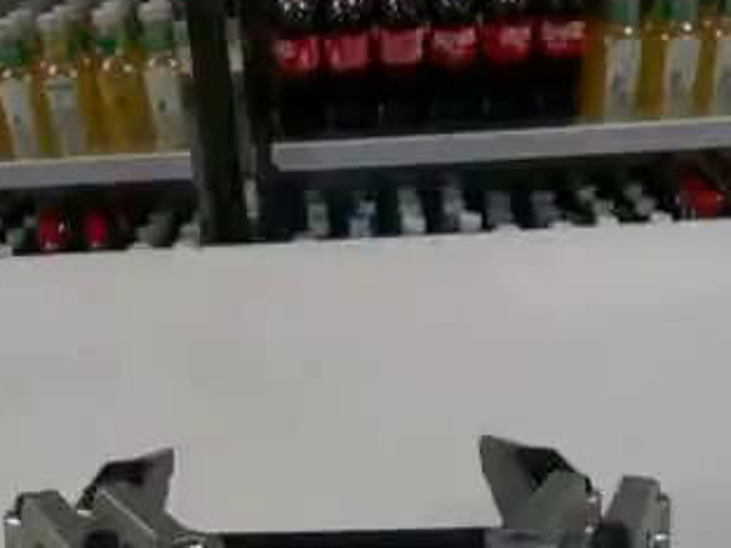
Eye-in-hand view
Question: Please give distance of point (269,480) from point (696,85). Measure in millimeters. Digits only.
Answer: 935

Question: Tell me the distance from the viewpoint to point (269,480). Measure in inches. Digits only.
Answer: 14.8

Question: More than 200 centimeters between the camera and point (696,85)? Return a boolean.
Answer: False

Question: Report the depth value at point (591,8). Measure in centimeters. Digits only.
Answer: 107.5

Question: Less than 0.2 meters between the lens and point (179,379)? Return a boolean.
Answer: False

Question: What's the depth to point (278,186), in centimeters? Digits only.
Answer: 110.7

